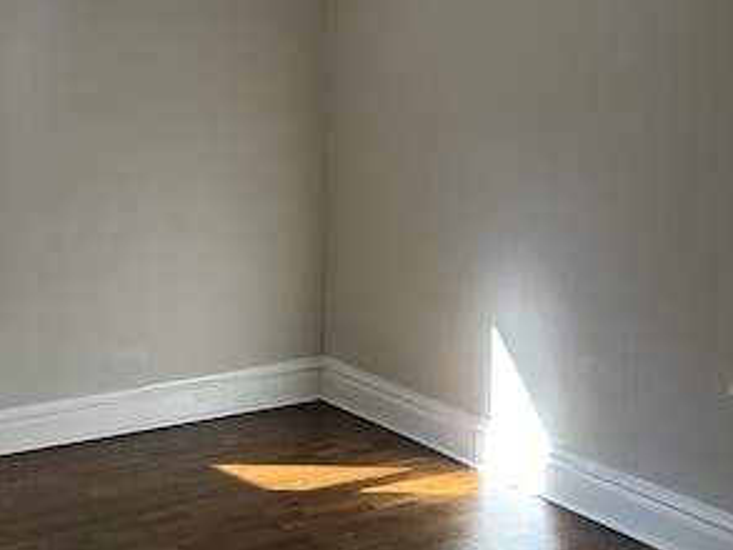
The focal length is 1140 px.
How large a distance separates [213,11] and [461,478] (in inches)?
77.7

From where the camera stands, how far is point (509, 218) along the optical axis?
4.01 m

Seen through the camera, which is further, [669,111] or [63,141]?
[63,141]

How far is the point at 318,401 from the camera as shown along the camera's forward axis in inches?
195

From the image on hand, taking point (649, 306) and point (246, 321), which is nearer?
point (649, 306)

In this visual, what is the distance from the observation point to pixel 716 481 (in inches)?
138

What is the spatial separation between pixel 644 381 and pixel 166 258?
1829 millimetres

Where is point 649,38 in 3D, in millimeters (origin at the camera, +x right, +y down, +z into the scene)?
(823, -701, 3481)

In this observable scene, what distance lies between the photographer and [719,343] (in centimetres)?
344

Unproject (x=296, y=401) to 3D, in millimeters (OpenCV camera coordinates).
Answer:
(-303, 534, 4904)

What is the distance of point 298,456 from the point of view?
14.1ft

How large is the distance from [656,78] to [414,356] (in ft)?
4.97

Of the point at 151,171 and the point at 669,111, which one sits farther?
the point at 151,171

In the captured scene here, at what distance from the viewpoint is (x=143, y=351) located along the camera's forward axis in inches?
175

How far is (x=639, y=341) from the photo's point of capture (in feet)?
12.0

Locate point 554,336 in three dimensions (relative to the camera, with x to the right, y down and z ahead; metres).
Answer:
(0.61, 0.20, 3.92)

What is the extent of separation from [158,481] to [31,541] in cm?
62

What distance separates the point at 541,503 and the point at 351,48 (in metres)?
1.88

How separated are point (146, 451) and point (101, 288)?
0.63 metres

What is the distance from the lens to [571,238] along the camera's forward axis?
381 cm

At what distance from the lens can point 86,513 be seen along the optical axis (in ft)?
12.1
